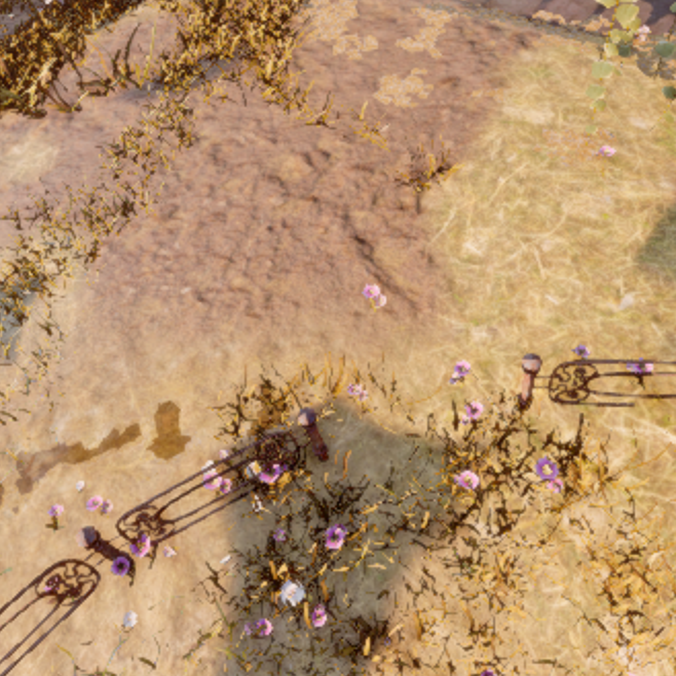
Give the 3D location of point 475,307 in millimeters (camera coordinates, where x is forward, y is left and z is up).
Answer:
(7170, -1484, 378)

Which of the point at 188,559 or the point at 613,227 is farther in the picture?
the point at 613,227

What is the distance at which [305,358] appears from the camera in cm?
716

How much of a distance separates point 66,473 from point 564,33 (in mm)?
9195

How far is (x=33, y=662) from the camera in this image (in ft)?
19.9

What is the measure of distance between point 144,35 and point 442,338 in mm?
7963

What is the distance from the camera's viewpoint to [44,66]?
10.4m

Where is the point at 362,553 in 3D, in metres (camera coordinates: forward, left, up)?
(5.87, -0.20, -1.75)

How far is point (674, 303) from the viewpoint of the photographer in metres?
6.81

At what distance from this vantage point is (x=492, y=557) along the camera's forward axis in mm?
5944

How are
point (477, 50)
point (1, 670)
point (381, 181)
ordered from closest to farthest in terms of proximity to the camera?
point (1, 670)
point (381, 181)
point (477, 50)

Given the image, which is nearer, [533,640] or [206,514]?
[533,640]

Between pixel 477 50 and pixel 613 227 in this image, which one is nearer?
pixel 613 227

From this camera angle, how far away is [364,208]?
319 inches

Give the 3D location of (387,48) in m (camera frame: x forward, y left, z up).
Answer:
(9.78, -0.78, 4.58)

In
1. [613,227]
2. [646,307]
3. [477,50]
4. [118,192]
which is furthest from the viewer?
[477,50]

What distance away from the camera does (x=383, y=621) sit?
557 centimetres

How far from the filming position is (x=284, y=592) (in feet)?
18.8

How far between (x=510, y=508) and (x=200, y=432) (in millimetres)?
3077

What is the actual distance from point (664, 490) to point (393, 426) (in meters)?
2.38

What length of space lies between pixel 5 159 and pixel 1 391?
4.11 metres

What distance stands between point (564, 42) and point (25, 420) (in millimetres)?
9033

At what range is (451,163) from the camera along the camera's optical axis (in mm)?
8302
